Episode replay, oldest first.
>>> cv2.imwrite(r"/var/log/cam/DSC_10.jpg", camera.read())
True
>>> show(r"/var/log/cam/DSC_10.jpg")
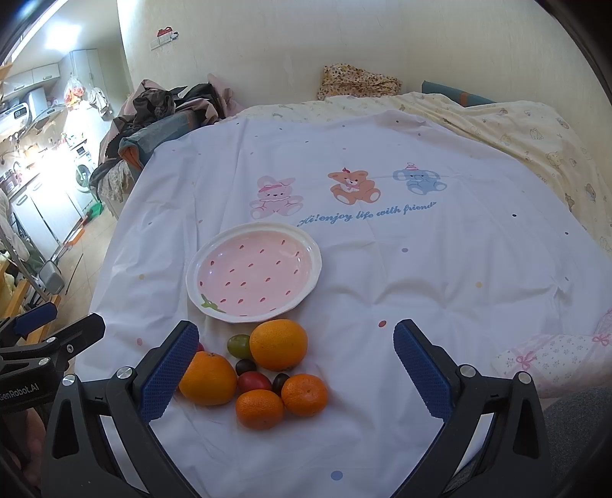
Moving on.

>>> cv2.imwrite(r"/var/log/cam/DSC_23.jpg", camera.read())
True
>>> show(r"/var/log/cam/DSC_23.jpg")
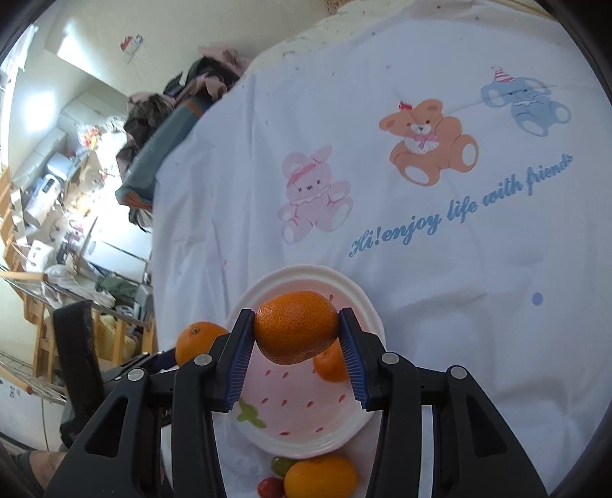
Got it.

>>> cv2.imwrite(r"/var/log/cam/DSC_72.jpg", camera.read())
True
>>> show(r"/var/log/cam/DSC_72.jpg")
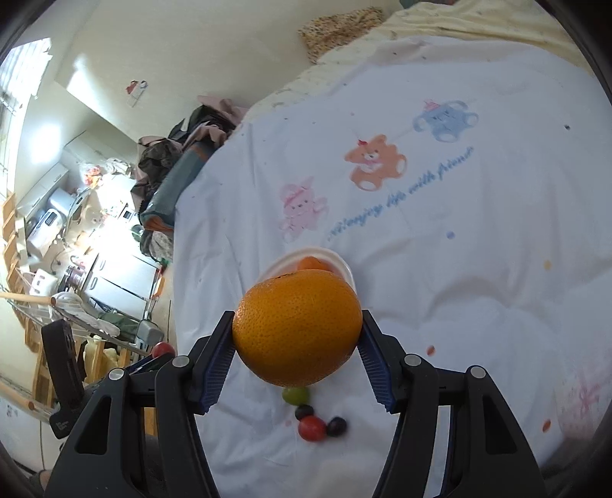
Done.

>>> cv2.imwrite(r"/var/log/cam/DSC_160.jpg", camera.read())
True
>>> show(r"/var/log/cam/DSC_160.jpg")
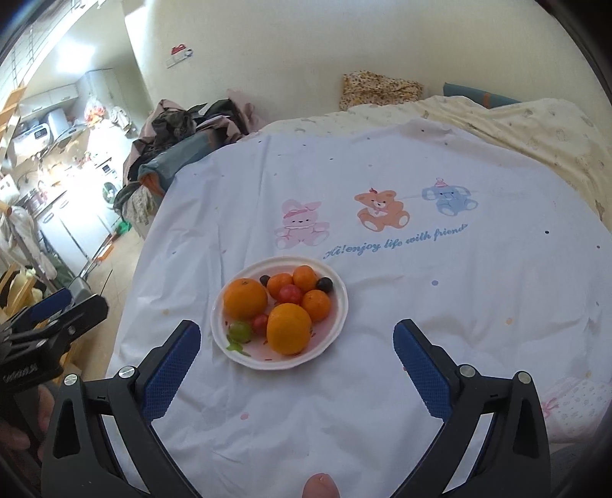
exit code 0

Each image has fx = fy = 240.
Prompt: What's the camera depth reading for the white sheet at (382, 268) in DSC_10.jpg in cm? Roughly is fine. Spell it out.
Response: Thirty-two centimetres

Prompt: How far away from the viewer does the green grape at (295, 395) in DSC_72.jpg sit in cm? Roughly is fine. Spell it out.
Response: Twenty-five centimetres

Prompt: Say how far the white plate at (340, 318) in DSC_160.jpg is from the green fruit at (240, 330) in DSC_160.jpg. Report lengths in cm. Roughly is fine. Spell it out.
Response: Thirteen centimetres

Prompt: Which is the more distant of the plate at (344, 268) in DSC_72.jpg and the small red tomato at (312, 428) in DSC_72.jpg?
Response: The plate

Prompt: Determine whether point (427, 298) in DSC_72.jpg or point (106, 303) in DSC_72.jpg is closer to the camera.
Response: Point (427, 298) in DSC_72.jpg

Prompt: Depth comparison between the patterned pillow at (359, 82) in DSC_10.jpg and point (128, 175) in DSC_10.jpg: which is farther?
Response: The patterned pillow at (359, 82) in DSC_10.jpg

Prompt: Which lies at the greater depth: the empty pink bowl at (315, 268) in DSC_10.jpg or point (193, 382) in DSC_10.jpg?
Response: The empty pink bowl at (315, 268) in DSC_10.jpg

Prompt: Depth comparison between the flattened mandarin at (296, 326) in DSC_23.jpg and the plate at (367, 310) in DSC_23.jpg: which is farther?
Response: The plate

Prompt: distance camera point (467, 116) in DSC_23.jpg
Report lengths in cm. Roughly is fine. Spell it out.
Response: Eighteen centimetres

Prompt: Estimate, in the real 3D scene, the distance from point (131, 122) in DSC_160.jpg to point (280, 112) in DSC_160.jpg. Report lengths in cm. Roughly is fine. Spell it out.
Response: Two hundred forty-four centimetres

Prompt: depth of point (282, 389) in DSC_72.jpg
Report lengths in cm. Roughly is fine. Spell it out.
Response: Twenty-eight centimetres

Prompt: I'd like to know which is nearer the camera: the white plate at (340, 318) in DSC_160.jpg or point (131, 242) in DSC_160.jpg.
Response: The white plate at (340, 318) in DSC_160.jpg

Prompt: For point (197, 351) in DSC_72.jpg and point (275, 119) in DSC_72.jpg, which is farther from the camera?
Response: Point (275, 119) in DSC_72.jpg

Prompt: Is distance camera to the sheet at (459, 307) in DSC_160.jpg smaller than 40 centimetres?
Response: Yes

